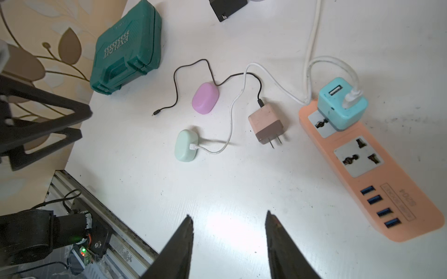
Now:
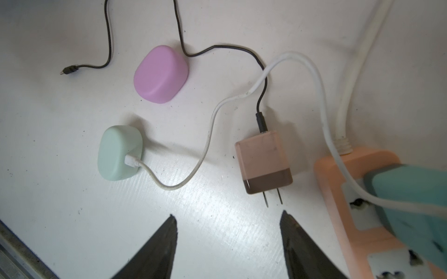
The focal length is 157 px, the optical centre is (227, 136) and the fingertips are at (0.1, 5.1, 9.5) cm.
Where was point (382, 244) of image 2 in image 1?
[339, 141]
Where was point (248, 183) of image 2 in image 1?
[259, 136]
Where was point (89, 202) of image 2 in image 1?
[167, 184]
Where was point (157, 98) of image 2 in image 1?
[204, 110]
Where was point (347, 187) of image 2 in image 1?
[311, 117]
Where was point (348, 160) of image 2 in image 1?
[310, 105]
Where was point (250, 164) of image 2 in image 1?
[257, 124]
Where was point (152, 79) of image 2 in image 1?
[201, 100]
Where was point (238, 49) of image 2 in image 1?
[243, 74]
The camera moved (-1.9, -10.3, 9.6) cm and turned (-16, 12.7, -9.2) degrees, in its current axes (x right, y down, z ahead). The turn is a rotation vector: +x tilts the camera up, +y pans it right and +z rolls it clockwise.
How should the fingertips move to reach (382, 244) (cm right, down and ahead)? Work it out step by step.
In image 1: (339, 141)
Lens distortion: small
Without the rotation = (339, 141) rotated by (16, -12.7, 9.2) degrees = (296, 112)
Shift in y = 112 - 244 = -132 px
Pixels from centre = 112 - 136 = -24 px
Depth = (focal length * move down - pixels from centre * move ahead) / shift = (157 * (-10.3) - (-24) * 9.6) / (-132) = (-1617.1 - (-230.4)) / (-132) = -1386.7 / (-132) = 10.5 cm
Right of the camera: about 10.4 cm
Down from the camera: about 6.8 cm
Offset = (right, down, depth) - fingertips = (10.4, 6.8, 10.5) - (0.1, 5.1, 9.5) = (10.3, 1.7, 1.0) cm
Is that point where the fingertips would close? no
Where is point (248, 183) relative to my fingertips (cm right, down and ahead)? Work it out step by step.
In image 1: (259, 136)
Lens distortion: small
Without the rotation = (259, 136) rotated by (16, -12.7, 9.2) degrees = (227, 94)
Shift in y = 94 - 183 = -89 px
Pixels from centre = 94 - 136 = -42 px
Depth = (focal length * move down - pixels from centre * move ahead) / shift = (157 * (-10.3) - (-42) * 9.6) / (-89) = (-1617.1 - (-403.2)) / (-89) = -1213.9 / (-89) = 13.6 cm
Right of the camera: about 1.9 cm
Down from the camera: about 3.8 cm
Offset = (right, down, depth) - fingertips = (1.9, 3.8, 13.6) - (0.1, 5.1, 9.5) = (1.8, -1.3, 4.1) cm
Is that point where the fingertips would close? no
